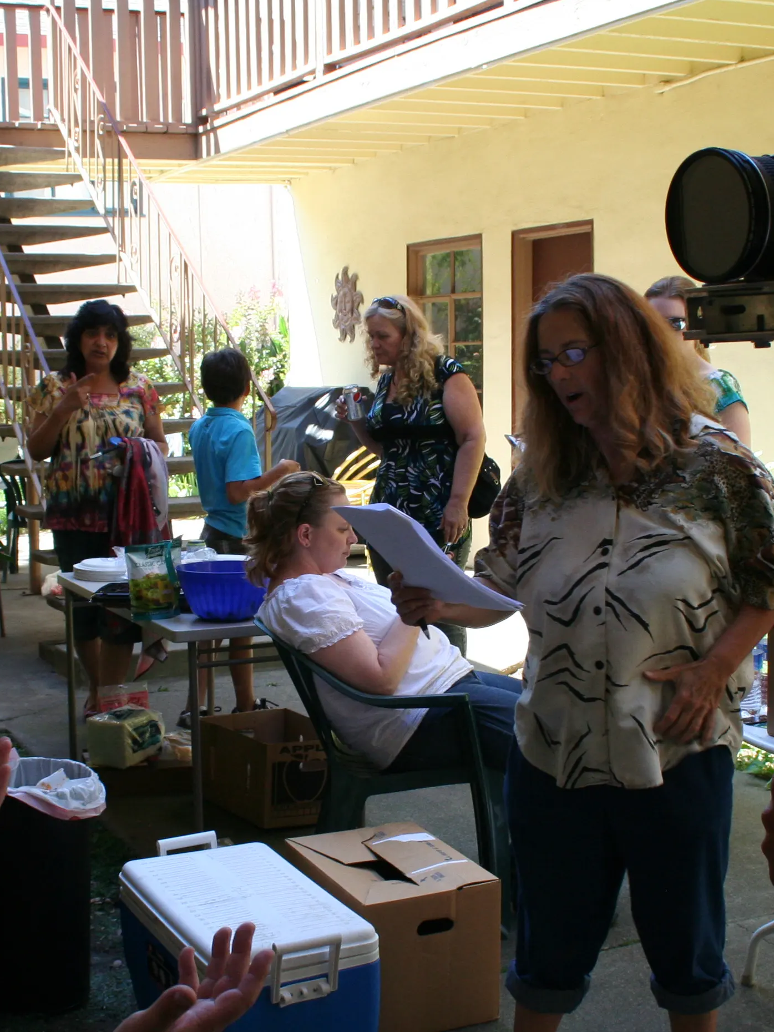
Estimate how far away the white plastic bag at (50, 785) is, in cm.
307.6
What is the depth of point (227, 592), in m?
4.129
